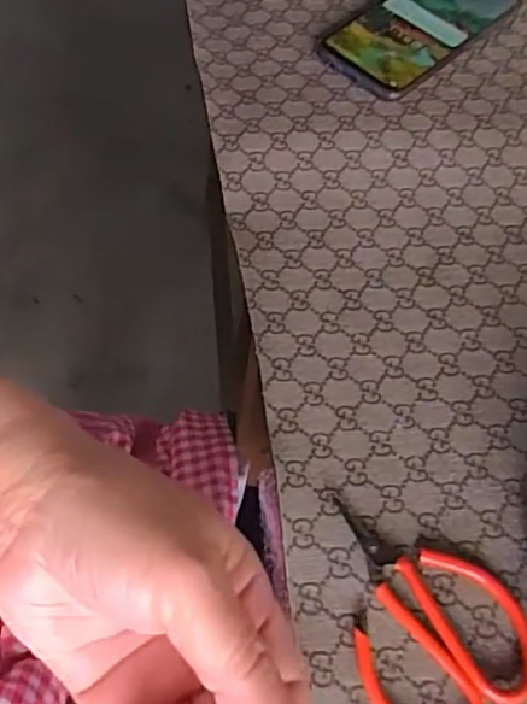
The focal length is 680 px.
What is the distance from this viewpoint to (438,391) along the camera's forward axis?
0.37 m

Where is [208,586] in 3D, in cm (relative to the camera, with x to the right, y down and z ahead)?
(-1.5, 6.2, 19.1)

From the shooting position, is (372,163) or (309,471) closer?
(309,471)

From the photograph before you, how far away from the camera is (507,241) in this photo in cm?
41.5

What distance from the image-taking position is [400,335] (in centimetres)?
38.5

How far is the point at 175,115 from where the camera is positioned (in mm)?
1290

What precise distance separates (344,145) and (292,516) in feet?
0.73

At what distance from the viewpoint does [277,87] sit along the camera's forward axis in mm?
430

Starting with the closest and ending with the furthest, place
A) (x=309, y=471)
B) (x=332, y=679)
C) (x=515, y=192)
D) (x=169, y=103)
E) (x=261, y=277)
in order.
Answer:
(x=332, y=679)
(x=309, y=471)
(x=261, y=277)
(x=515, y=192)
(x=169, y=103)

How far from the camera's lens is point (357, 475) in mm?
351

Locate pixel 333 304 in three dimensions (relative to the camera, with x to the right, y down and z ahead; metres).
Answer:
(0.039, -0.028, 0.386)

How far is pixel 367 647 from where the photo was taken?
0.32 meters

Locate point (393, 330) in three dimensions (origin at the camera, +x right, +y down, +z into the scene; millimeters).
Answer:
(72, -13, 385)

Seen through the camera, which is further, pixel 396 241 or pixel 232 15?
pixel 232 15

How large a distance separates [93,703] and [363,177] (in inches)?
12.25

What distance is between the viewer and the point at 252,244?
0.39m

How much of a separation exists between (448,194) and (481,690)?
0.26 m

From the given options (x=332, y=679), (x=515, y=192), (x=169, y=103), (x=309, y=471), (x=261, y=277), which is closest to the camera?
(x=332, y=679)

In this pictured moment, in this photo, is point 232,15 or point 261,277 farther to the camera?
point 232,15

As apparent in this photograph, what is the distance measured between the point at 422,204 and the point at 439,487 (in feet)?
0.55

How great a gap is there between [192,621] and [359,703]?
15.5 cm

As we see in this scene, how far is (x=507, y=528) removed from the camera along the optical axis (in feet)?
1.14

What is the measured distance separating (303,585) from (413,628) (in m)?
0.05
